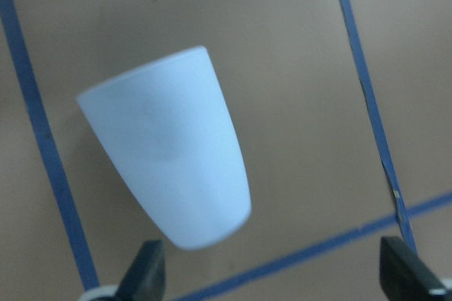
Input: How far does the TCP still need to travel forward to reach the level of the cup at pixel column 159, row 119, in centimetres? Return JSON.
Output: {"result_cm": 3.6}
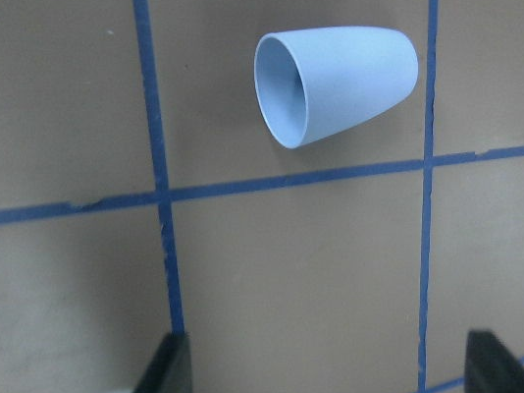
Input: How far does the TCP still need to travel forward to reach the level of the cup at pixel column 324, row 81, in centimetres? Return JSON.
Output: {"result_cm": 16.1}
